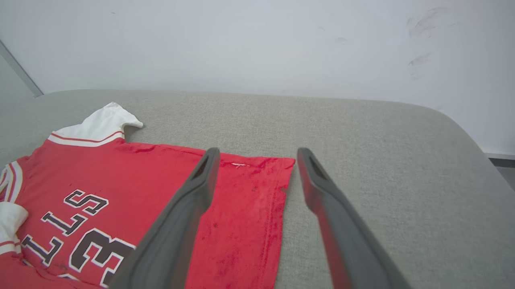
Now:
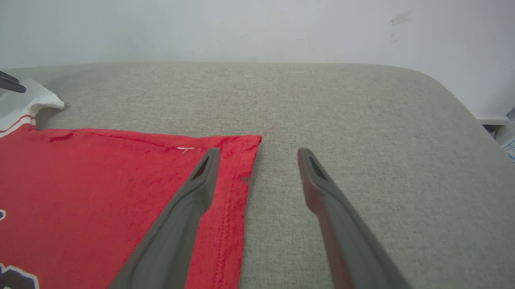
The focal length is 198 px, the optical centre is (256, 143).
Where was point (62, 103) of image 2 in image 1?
[141, 123]
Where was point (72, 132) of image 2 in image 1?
[154, 146]
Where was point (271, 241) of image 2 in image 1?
[301, 237]
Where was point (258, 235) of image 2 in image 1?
[291, 231]
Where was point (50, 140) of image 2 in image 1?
[136, 151]
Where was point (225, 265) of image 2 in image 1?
[268, 250]
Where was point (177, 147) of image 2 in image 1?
[232, 163]
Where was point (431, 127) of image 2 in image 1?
[437, 160]
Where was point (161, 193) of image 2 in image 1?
[220, 196]
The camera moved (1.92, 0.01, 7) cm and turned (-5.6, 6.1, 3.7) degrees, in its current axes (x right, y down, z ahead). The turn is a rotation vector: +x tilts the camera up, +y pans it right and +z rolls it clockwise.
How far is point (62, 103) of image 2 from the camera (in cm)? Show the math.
Same point in image 1: (141, 123)
Lens distortion: too large to triangulate
Depth: about 27.5 cm
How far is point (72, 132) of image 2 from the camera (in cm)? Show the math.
Same point in image 1: (154, 146)
Lens distortion: too large to triangulate
Depth: about 23.4 cm
